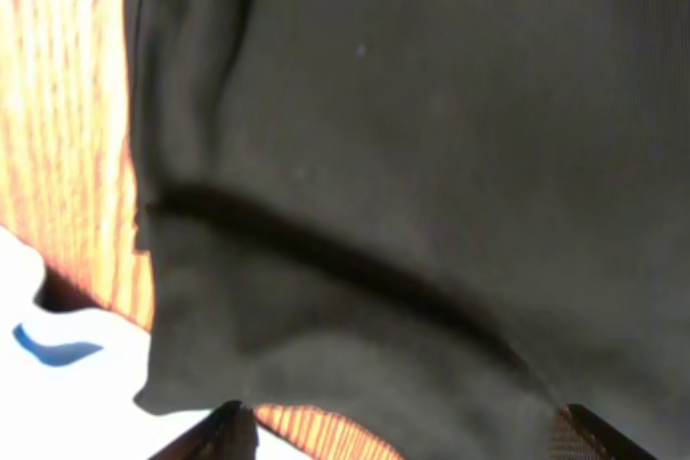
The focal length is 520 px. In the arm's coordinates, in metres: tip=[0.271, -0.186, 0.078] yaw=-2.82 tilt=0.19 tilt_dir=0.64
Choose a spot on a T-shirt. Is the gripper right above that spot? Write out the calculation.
T-shirt: pixel (527, 173)
Going straight down, the gripper lands at: (448, 232)
Error right in the image: about 0.022 m
Error up in the image: about 0.022 m
Image right, in the arm's axes = (cos(yaw), sin(yaw)) = (cos(-2.82), sin(-2.82)) = (-0.949, -0.316)
Image up, in the arm's axes = (-sin(yaw), cos(yaw)) = (0.316, -0.949)
Move = error right * image right + error up * image up = 0.022 * (-0.949, -0.316) + 0.022 * (0.316, -0.949) = (-0.014, -0.028) m
New position = tip + move = (0.271, -0.186) + (-0.014, -0.028) = (0.257, -0.214) m
Distance to move = sqrt((-0.014)^2 + (-0.028)^2) = 0.031 m
Lined up (within 0.02 m)? 0.031 >= 0.02, so no
